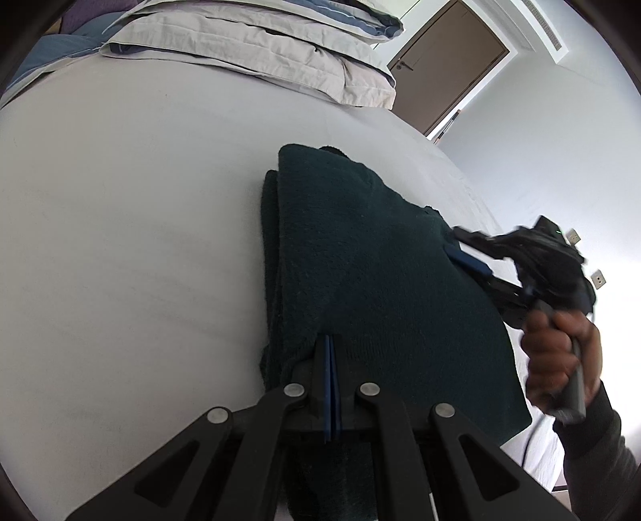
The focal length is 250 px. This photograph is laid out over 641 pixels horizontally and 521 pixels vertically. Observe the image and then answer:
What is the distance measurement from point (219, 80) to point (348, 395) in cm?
45.6

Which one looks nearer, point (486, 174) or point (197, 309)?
point (197, 309)

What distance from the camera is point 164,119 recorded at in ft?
0.564

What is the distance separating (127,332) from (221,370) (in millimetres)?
50

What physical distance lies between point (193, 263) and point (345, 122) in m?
0.456

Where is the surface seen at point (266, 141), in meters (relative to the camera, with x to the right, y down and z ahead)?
(-0.060, -0.147, 0.237)

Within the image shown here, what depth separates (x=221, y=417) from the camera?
0.061 metres

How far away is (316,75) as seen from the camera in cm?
40.1

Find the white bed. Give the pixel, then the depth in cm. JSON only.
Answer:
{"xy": [132, 225], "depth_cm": 11.2}

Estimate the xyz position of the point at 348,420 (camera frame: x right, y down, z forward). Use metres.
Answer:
(0.008, 0.044, 0.066)

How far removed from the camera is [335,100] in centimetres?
46.6

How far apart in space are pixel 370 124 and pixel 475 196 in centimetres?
64.4

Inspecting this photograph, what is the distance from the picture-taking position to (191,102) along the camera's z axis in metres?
0.212

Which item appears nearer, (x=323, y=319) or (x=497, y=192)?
(x=323, y=319)

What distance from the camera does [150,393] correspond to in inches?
3.08

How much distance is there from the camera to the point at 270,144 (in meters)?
0.236

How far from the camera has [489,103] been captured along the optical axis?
5.591 feet

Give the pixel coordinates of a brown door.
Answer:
(449,68)

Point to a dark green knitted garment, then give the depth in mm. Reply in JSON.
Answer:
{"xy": [373, 273], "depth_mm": 159}

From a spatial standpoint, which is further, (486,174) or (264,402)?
(486,174)
